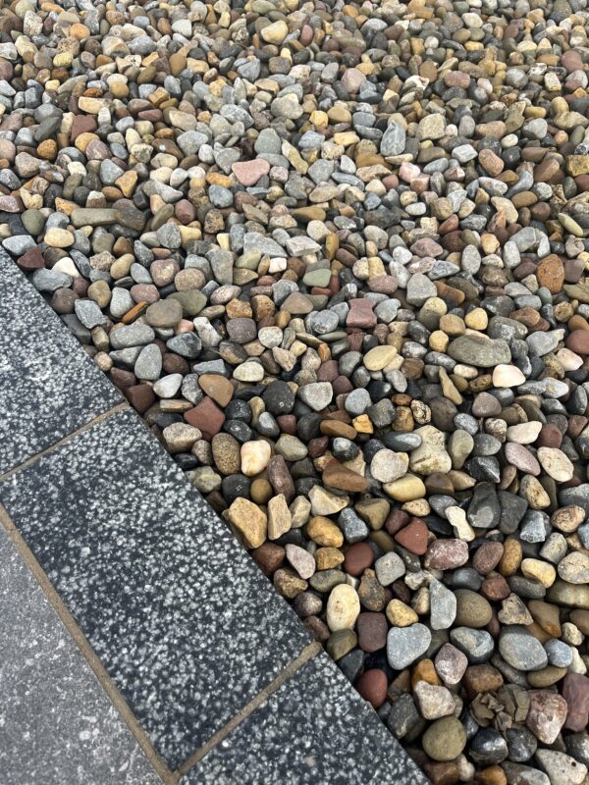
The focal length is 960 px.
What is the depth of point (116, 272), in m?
0.825
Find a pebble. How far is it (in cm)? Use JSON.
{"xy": [343, 607], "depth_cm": 64.9}
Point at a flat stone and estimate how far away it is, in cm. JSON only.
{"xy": [479, 351], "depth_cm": 77.5}
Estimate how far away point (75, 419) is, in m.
0.712
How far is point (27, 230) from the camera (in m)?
0.849
